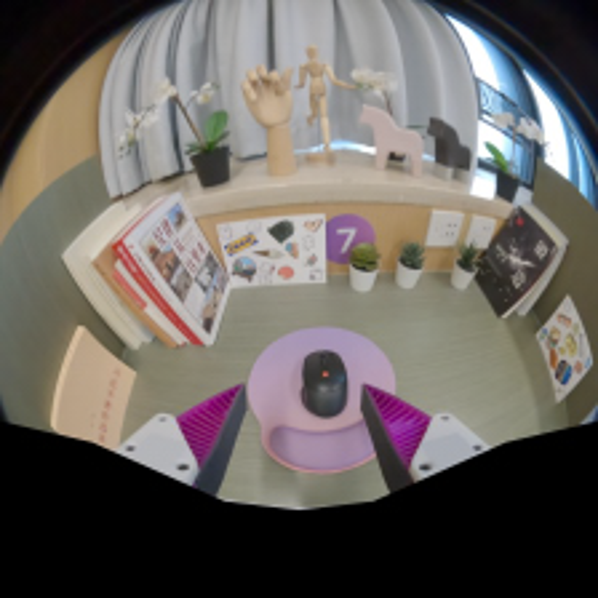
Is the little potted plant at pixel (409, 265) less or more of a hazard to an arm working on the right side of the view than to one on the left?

more

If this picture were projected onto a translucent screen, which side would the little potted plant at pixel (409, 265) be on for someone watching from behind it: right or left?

left

